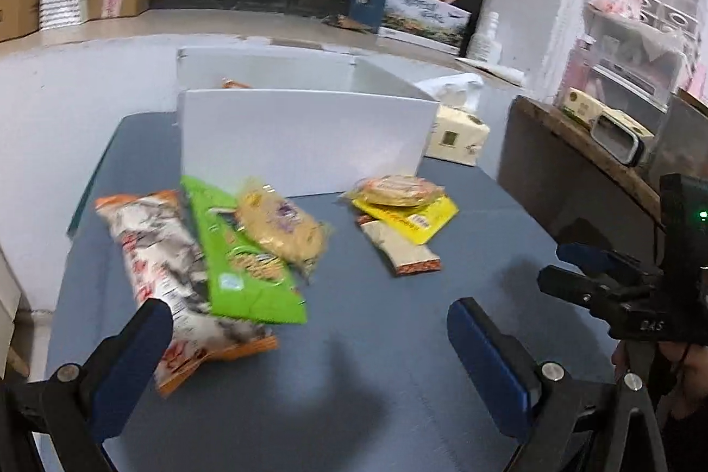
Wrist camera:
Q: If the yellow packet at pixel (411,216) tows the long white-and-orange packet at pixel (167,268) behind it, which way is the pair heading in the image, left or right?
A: Right
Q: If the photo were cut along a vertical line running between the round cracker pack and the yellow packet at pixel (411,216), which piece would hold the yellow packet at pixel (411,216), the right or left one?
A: Right
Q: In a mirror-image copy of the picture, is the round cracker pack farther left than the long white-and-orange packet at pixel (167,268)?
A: Yes
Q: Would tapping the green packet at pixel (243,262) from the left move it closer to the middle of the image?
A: Yes
